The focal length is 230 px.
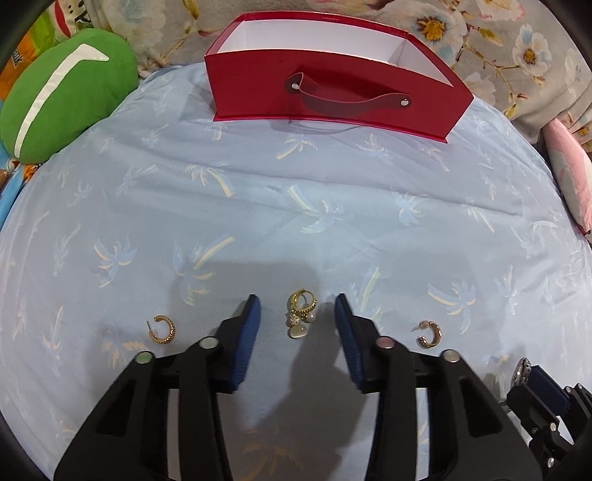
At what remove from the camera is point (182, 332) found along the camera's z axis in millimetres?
113

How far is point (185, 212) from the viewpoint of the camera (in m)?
0.159

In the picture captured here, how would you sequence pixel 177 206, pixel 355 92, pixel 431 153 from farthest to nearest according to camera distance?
pixel 431 153 > pixel 355 92 > pixel 177 206

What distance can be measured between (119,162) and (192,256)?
17.5 centimetres

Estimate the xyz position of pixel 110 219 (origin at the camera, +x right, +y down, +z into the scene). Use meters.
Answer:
(-0.164, -0.019, 0.151)

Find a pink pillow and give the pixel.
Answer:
[570,178]

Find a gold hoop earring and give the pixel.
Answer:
(163, 329)

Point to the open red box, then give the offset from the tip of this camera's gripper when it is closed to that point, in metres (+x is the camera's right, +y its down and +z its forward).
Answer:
(333, 93), offset (0.041, -0.196, 0.080)

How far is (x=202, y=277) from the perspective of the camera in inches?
5.26

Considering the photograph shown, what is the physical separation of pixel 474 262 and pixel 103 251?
311 millimetres

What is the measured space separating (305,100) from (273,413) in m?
0.253

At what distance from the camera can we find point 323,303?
13.0cm

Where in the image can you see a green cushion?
[63, 96]

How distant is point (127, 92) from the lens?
30.5 cm

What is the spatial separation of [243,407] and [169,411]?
45 mm

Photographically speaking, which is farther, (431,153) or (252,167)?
(431,153)

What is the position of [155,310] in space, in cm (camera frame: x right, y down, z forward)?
(-8.8, 4.4, 11.8)

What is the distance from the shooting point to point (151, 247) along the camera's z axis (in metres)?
0.141

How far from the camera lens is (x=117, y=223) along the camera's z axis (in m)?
0.150

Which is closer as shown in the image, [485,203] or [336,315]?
[336,315]

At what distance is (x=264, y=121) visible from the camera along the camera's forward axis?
0.780 ft
